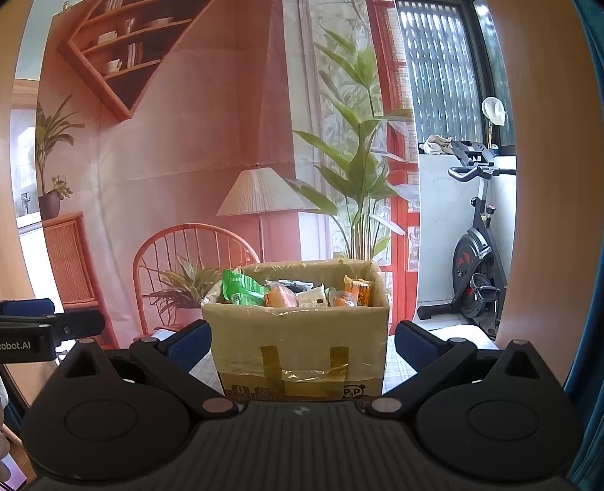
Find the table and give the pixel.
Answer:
(401, 369)

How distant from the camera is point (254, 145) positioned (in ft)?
2.397

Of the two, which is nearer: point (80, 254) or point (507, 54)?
point (507, 54)

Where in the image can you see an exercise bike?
(477, 273)

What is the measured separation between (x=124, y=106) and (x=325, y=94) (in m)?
0.578

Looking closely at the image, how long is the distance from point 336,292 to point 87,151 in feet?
2.612

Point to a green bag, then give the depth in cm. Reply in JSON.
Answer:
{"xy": [238, 288], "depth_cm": 50.9}

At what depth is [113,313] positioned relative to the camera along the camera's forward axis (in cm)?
76.1

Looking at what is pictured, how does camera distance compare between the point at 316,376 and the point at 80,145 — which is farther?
the point at 80,145

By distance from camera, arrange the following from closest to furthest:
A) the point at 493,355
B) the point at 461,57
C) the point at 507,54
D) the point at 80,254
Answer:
the point at 493,355 → the point at 507,54 → the point at 80,254 → the point at 461,57

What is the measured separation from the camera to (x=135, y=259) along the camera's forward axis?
0.742 m

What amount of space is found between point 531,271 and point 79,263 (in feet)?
3.964

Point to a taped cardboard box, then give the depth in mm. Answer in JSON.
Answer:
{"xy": [299, 342], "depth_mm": 425}

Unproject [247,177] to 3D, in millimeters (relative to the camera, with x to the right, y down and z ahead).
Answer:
(-145, -182, 748)

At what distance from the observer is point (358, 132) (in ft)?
2.525

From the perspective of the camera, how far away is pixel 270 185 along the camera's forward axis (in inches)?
30.06

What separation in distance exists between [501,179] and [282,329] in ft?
4.746

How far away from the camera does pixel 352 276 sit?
59.4cm

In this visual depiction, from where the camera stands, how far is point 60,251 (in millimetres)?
679

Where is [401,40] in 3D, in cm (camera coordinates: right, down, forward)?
(32.2, -66.9, 72.0)

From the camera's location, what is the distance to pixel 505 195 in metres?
1.245
